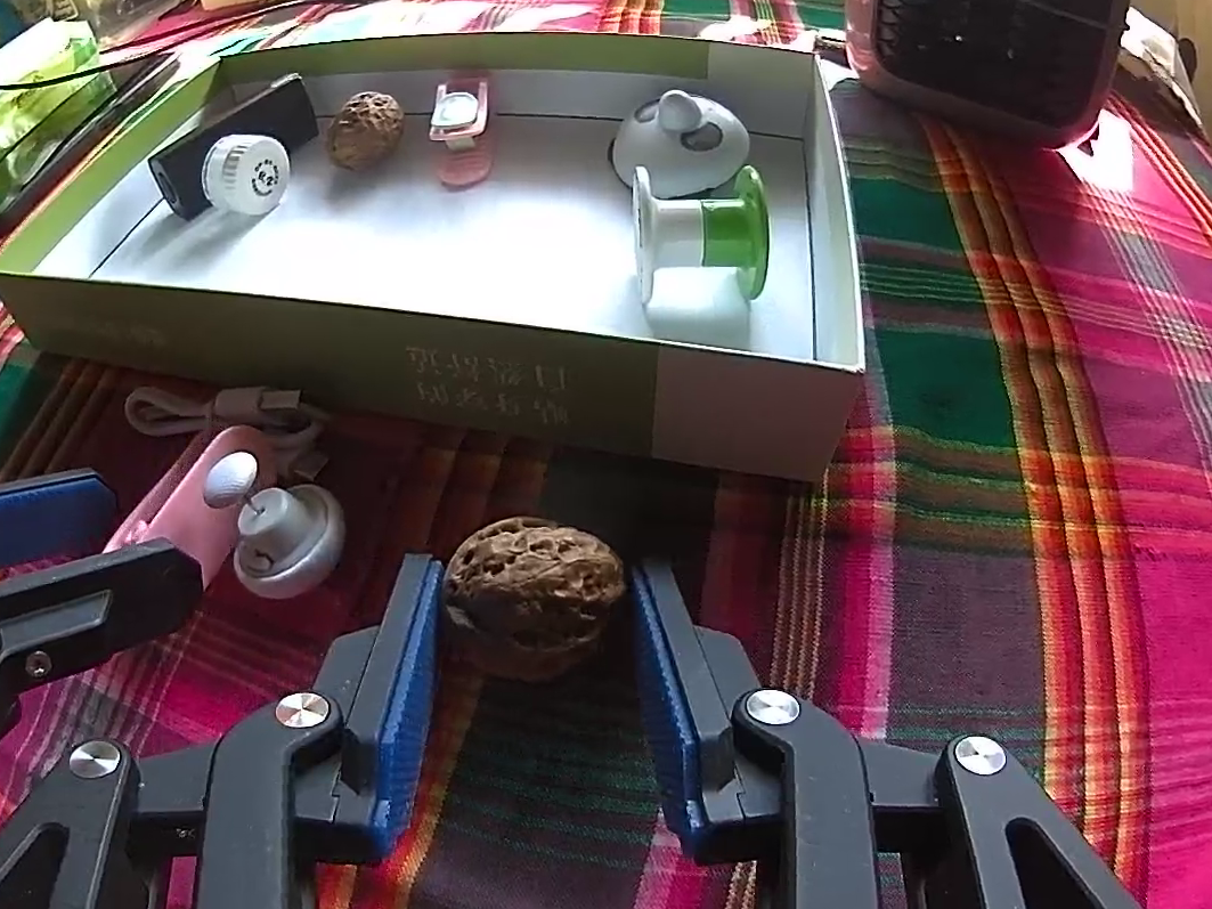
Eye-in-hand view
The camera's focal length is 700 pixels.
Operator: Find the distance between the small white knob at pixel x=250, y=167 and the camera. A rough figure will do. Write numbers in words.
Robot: Twenty-one centimetres
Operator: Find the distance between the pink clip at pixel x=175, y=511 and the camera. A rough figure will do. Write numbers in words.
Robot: Thirteen centimetres
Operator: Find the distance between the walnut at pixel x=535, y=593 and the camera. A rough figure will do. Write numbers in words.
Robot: Ten centimetres
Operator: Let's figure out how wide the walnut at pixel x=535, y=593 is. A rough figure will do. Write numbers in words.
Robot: Three centimetres
